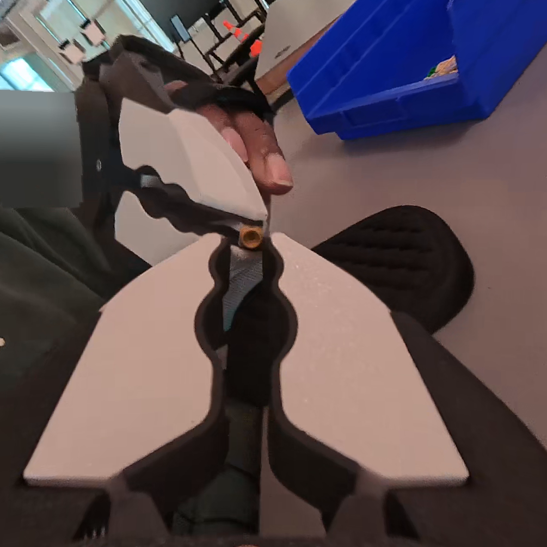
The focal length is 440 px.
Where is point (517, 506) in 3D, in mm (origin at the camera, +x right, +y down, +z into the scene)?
(33, 32, 63)

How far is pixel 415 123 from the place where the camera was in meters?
0.424

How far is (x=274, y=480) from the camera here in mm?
254

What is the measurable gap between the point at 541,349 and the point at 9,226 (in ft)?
1.185

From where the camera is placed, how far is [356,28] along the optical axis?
1.739ft

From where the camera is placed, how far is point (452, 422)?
7.4cm

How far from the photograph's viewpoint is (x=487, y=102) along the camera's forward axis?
0.371m

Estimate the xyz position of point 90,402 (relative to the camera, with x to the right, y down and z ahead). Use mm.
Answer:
(-31, 22, 73)

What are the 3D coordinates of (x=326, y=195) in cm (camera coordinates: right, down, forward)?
(5.2, -8.2, 46.0)

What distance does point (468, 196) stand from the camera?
0.325m

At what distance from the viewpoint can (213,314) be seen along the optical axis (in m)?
0.102

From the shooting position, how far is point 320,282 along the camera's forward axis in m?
0.105

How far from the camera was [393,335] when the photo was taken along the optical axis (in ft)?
0.297
